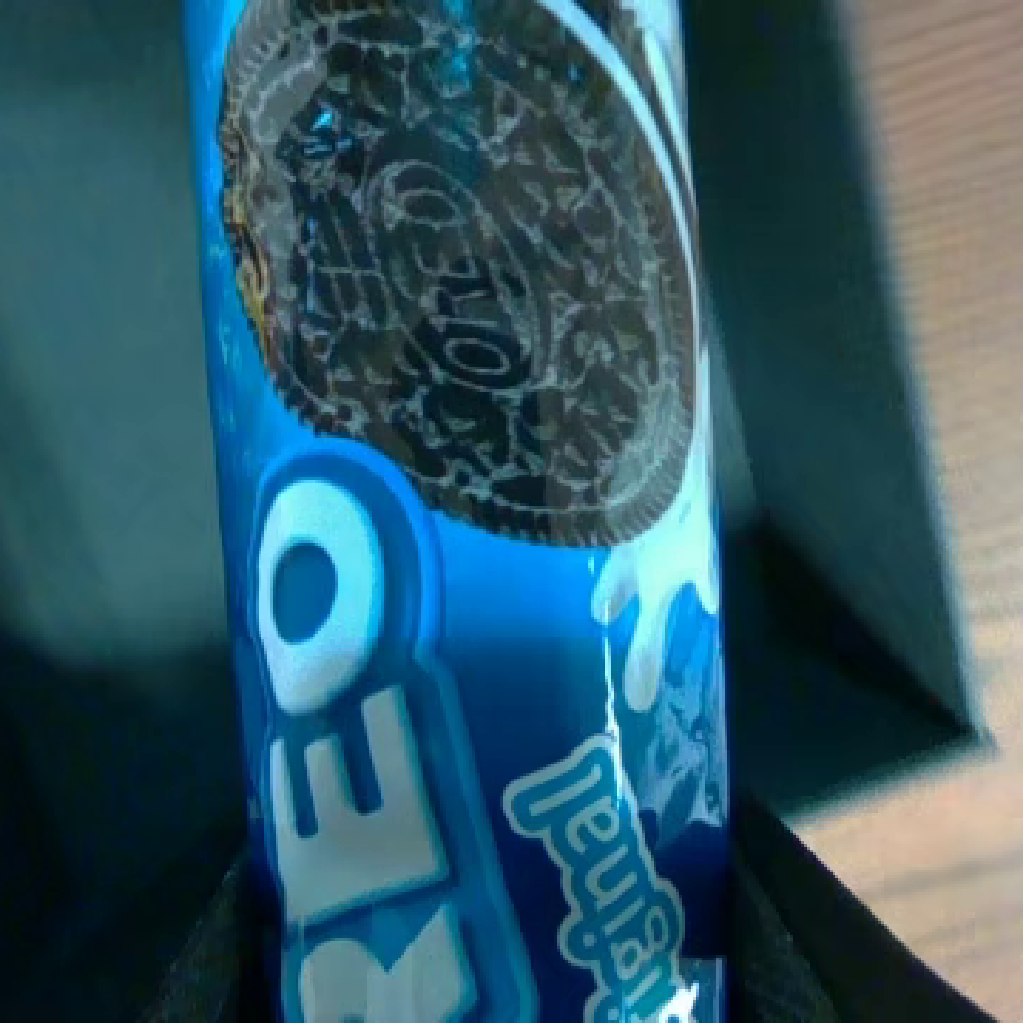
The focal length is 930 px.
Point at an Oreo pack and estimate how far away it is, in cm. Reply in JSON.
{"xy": [453, 268], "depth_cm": 6.7}
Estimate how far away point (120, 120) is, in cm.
19.8
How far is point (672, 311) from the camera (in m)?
0.07
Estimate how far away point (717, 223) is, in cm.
21.1
